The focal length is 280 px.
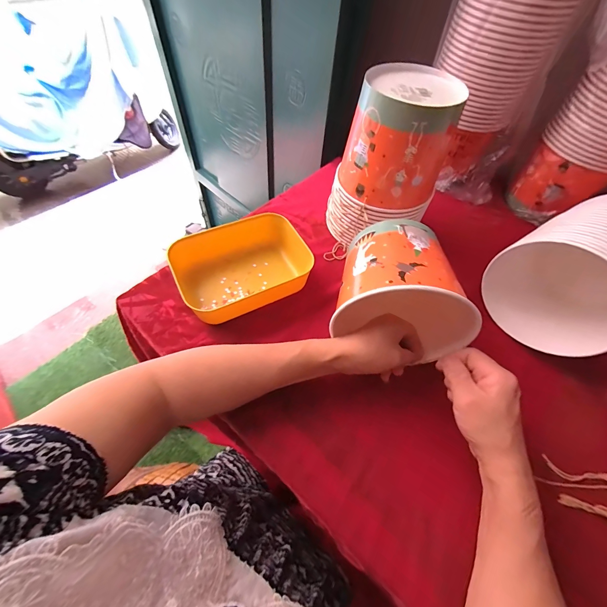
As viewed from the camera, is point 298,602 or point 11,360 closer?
point 298,602

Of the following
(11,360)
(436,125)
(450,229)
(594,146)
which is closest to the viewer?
(436,125)

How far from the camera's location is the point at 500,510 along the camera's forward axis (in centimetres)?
25.4

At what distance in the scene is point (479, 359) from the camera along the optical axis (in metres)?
0.30

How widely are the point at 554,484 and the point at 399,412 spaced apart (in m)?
0.19

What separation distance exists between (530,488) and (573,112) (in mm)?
580

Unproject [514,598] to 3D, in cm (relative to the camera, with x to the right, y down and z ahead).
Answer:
(17.0, 23.7, 22.5)

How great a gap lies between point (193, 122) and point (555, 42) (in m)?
1.08

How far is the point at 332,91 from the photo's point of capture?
0.56 m

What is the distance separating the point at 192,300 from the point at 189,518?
0.27 meters

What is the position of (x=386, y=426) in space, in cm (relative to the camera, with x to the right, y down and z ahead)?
(10.0, 14.8, 33.8)

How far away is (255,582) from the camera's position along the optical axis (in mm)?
244

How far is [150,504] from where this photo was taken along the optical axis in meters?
0.23

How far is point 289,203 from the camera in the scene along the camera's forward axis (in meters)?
0.58

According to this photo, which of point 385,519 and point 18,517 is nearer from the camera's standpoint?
point 18,517

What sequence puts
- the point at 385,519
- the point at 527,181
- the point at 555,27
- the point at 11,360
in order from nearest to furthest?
the point at 385,519
the point at 555,27
the point at 527,181
the point at 11,360

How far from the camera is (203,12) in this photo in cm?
80.4

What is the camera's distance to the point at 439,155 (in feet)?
1.27

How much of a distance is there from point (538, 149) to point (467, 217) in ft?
0.52

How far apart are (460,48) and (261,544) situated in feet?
2.50

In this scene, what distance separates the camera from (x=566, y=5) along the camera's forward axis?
38.2 cm

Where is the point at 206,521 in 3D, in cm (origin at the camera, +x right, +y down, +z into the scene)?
(-8.7, 19.5, 25.1)

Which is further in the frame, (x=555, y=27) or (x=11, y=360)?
(x=11, y=360)
